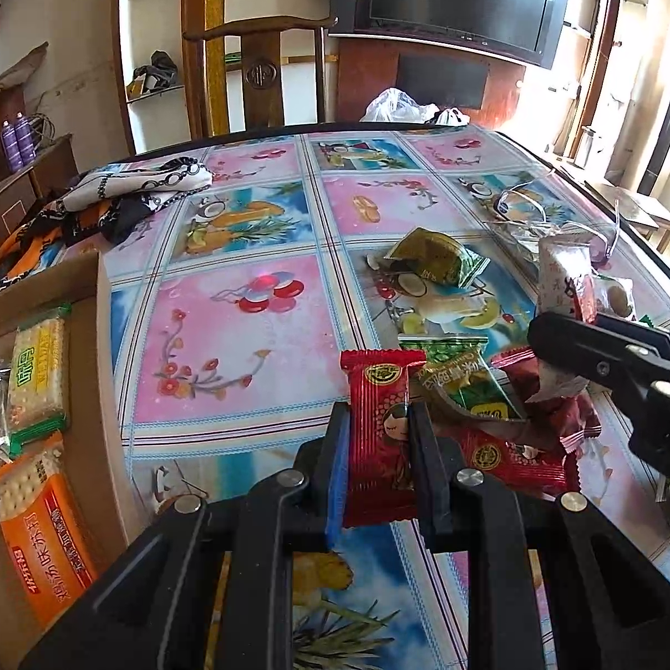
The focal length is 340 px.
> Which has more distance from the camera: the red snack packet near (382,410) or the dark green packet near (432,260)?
dark green packet
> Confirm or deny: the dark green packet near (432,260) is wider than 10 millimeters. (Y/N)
Y
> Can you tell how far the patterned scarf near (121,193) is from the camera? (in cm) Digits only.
26.8
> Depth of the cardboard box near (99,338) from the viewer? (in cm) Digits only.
14.5
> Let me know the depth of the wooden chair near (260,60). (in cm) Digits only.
74.6
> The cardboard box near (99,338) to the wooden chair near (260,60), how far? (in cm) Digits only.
100.9
